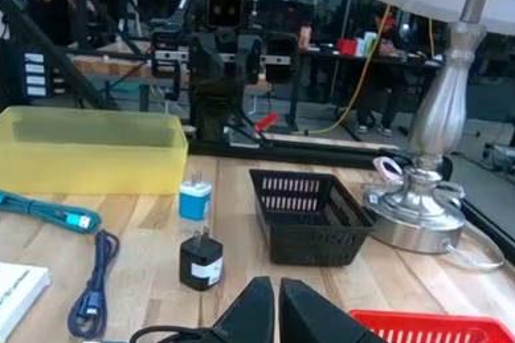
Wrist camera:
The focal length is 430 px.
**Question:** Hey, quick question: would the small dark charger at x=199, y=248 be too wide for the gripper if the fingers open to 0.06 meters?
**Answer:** no

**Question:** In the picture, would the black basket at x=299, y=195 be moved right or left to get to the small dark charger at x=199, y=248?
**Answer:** left

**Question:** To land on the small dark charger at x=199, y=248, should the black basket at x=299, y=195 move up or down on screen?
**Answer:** down

